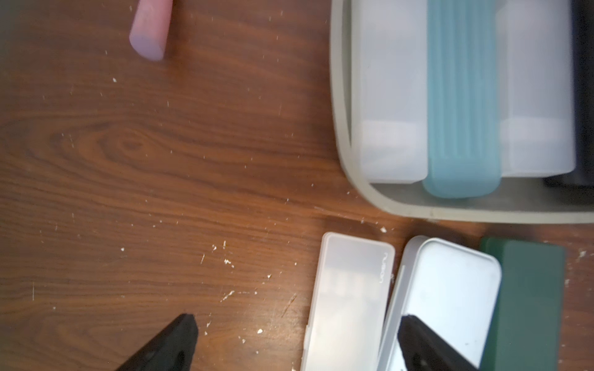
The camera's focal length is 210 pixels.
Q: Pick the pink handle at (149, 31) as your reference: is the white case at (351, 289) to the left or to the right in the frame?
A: right
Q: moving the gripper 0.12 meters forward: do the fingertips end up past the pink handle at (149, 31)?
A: no
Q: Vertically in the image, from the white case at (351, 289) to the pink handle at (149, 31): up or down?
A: up
